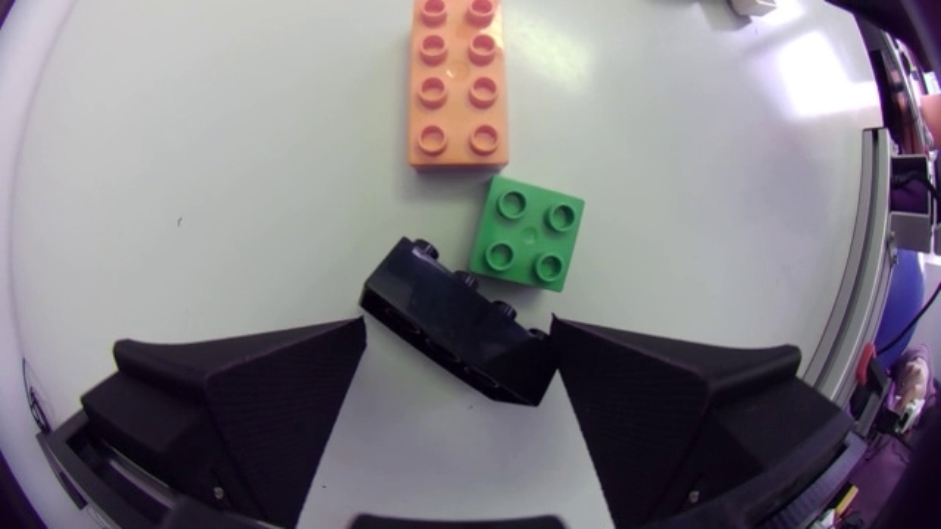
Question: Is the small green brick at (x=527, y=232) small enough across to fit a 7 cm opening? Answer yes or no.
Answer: Yes.

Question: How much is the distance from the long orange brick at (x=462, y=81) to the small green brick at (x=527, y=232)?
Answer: 5.3 cm.

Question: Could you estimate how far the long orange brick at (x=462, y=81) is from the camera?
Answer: 9.9 cm.

